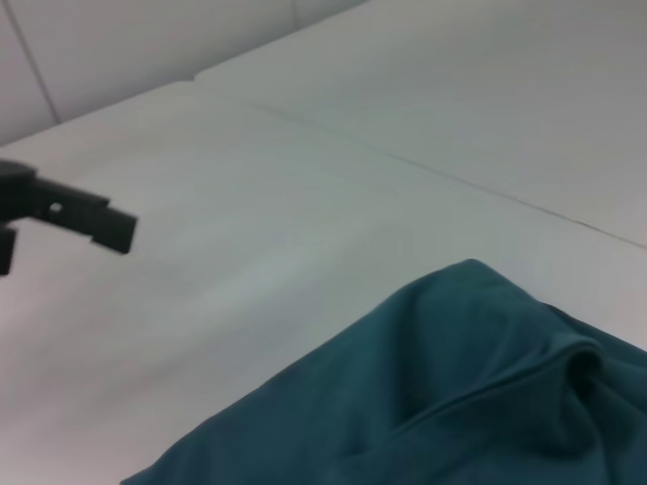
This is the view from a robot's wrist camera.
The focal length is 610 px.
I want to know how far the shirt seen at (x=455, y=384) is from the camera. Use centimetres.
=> 32.6 cm.
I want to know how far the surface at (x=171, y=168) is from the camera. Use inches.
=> 24.3 in.
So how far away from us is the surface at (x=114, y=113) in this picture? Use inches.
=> 30.5 in.
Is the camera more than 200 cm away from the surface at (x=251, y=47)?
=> No.
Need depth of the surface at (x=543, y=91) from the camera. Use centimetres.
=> 62.1 cm.
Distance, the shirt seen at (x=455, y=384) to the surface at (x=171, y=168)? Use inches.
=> 15.7 in.
